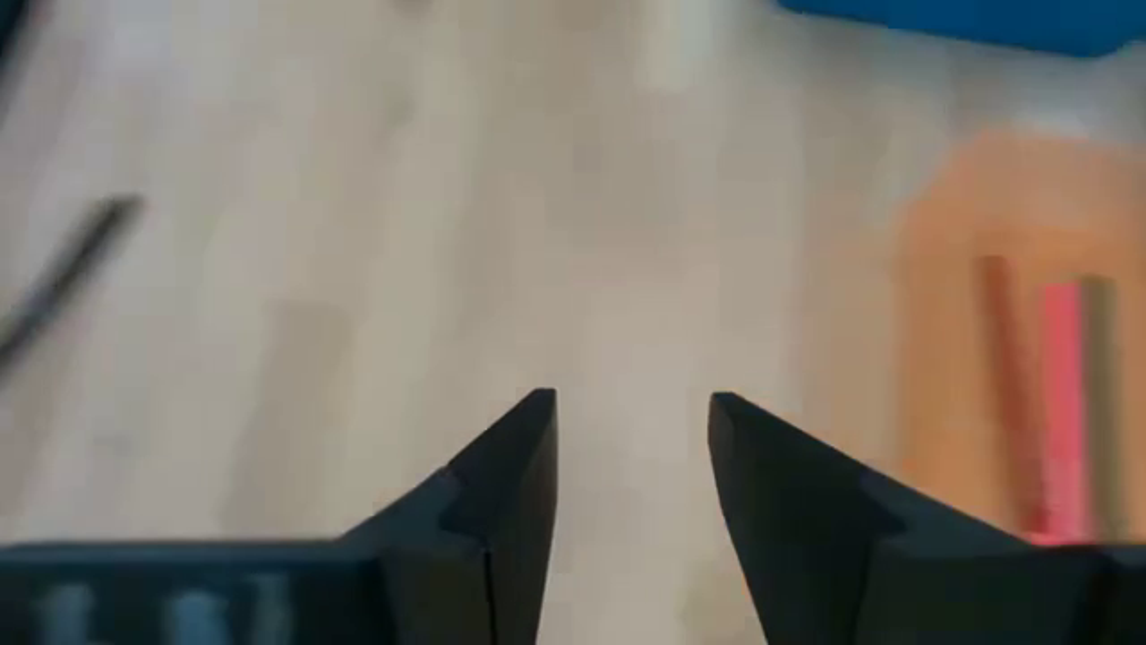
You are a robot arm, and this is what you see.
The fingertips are 20 cm off the work surface.
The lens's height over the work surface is 31 cm.
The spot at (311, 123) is 0 cm above the work surface.
